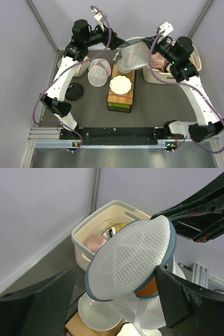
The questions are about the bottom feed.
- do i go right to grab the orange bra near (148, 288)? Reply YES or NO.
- YES.
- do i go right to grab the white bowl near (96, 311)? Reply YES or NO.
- NO.
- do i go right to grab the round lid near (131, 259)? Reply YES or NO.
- YES.
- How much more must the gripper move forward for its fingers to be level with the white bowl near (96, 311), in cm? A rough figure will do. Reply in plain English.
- The gripper's remaining advance to be level with the white bowl near (96, 311) is 3 centimeters.
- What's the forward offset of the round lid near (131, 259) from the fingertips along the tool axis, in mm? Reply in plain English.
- The remaining forward travel before the fingers are even with the round lid near (131, 259) is 25 millimeters.
